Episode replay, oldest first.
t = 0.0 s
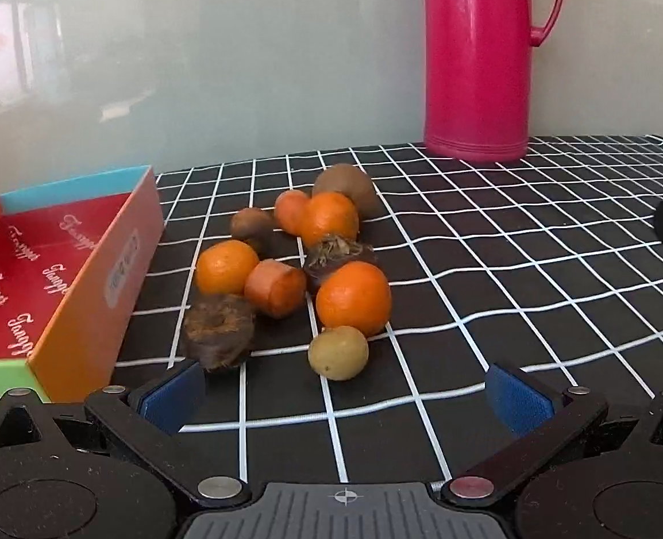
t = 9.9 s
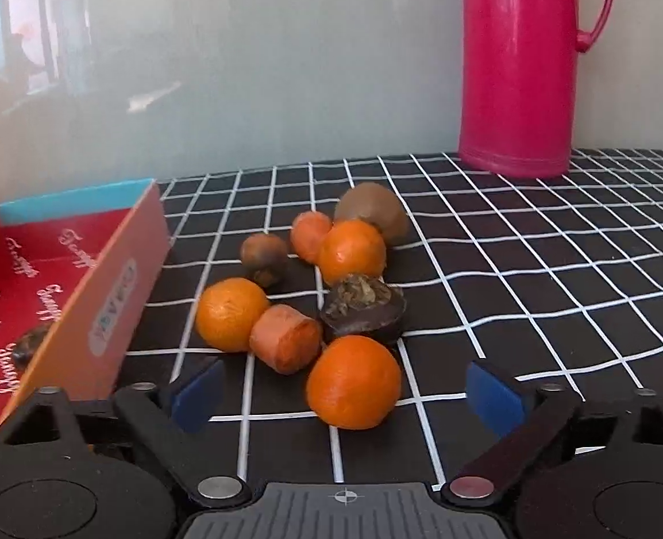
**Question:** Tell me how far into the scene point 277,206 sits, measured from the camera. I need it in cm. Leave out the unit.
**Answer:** 38.0

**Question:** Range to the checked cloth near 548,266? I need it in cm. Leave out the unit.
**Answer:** 26.8

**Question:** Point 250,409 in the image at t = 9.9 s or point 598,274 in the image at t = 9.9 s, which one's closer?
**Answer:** point 250,409 in the image at t = 9.9 s

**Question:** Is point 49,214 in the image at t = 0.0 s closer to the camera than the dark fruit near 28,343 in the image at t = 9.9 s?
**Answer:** Nope.

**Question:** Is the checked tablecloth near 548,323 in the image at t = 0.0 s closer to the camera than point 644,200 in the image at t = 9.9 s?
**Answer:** Yep.

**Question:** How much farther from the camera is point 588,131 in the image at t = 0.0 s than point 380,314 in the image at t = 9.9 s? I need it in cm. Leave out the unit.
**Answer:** 37.9

